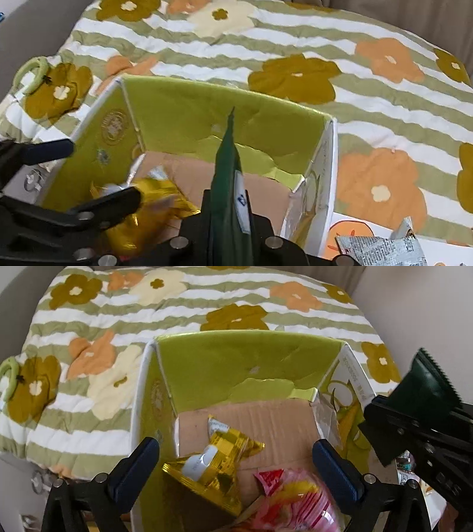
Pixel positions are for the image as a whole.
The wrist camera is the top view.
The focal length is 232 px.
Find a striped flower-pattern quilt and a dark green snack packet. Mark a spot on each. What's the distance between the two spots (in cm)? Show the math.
Striped flower-pattern quilt: at (335, 63), depth ≈ 61.8 cm
Dark green snack packet: at (230, 221), depth ≈ 8.3 cm
Difference across the image ≈ 42.9 cm
Depth difference = 61.8 - 8.3 = 53.5 cm
Distance = √(difference across the image² + depth difference²) = √(42.9² + 53.5²) = 68.6 cm
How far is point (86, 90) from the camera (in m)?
0.657
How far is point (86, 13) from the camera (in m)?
0.779
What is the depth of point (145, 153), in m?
0.304
